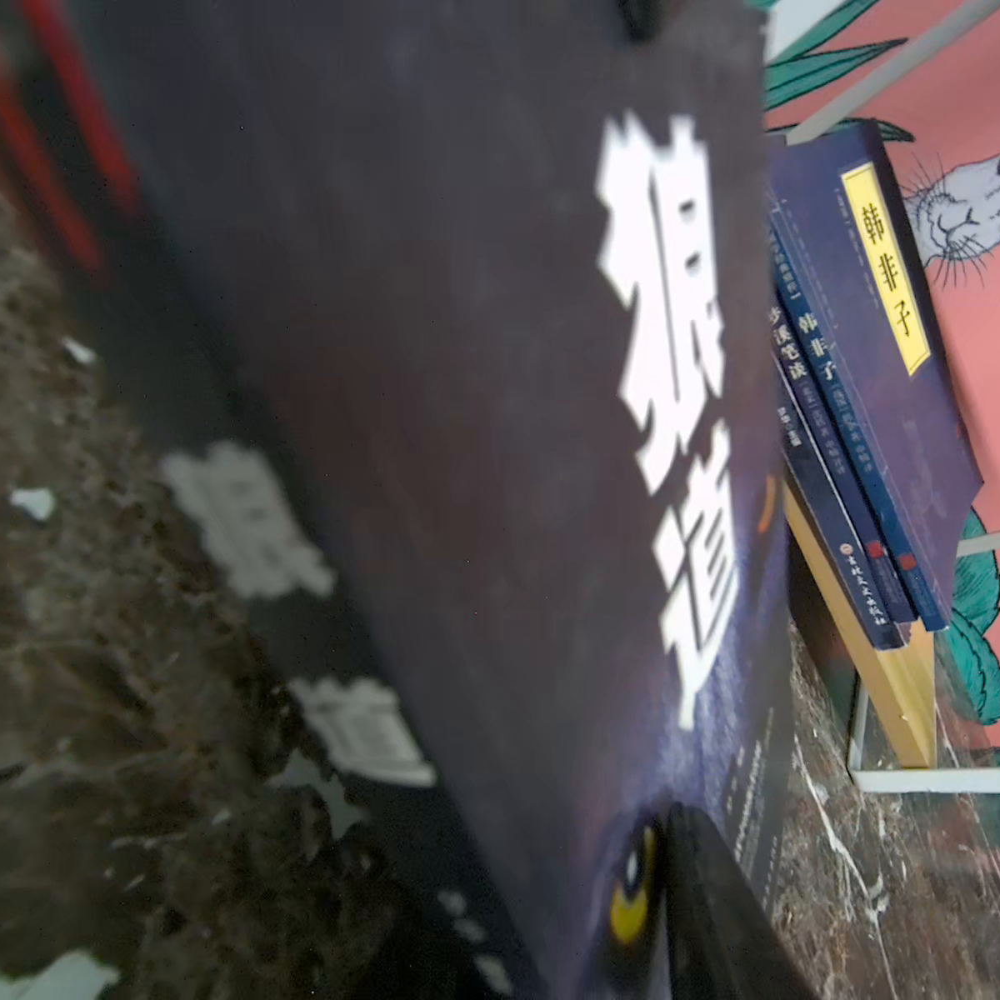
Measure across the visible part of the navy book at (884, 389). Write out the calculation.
True size: about 19.0 cm
Edges: (809, 142), (950, 604)
Apparent size = sqrt((950 - 809)^2 + (604 - 142)^2) = 483 px
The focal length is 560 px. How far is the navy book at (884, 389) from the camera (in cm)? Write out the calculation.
Distance from the camera = focal length * true size / apparent size = 560 * 19.0 / 483 = 22.0 cm
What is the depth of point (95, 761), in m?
0.078
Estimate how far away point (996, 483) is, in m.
0.510
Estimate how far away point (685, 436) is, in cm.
10.0
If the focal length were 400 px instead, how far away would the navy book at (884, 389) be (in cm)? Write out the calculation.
Distance from the camera = focal length * true size / apparent size = 400 * 19.0 / 483 = 15.7 cm
